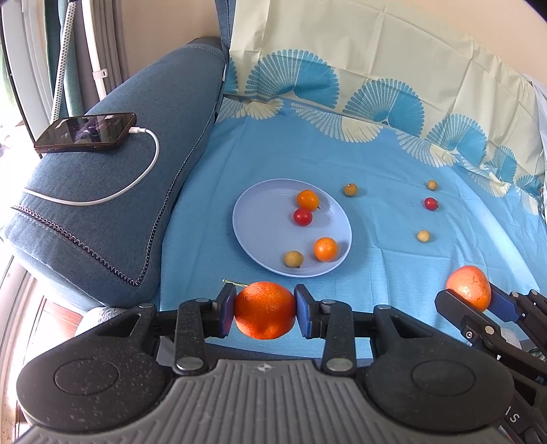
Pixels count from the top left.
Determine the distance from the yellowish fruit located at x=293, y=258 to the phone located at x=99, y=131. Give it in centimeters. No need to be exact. about 32 centimeters
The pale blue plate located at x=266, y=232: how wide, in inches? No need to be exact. about 8 inches
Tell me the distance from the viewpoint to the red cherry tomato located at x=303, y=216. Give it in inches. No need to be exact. about 16 inches
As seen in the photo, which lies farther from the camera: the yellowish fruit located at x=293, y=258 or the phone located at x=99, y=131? the yellowish fruit
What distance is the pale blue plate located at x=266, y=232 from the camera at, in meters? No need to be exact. about 0.40 meters
